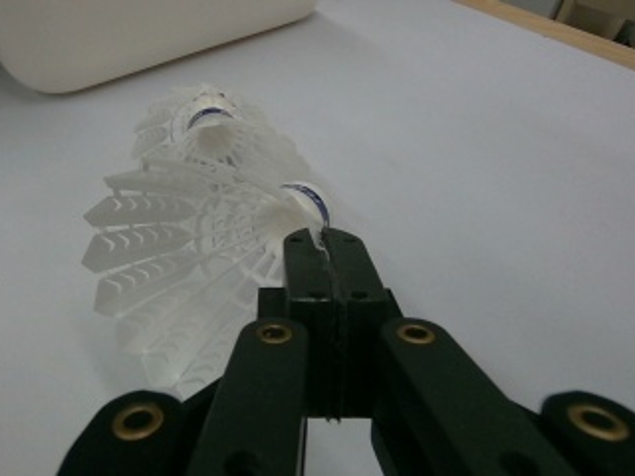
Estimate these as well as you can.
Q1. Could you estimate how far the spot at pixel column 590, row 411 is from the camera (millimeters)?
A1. 59 mm.

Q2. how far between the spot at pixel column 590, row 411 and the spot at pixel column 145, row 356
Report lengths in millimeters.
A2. 124 mm.

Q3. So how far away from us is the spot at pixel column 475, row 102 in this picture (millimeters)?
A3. 285 mm.

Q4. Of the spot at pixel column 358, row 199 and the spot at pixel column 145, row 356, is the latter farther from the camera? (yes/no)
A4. No.

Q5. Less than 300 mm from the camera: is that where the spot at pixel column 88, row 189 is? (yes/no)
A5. Yes.

